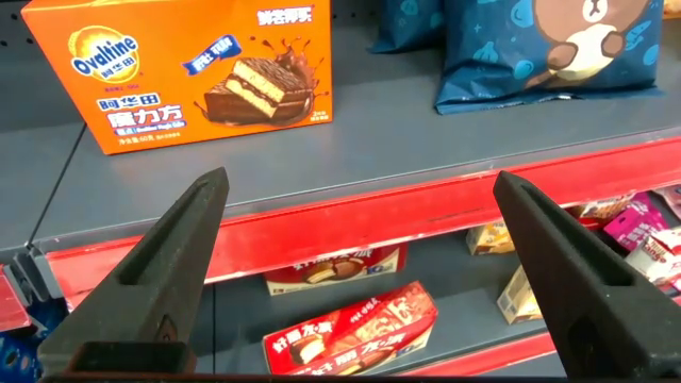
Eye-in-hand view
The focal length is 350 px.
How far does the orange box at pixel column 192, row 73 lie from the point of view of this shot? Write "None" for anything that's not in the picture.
~240 millimeters
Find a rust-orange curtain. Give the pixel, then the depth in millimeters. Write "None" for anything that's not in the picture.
None
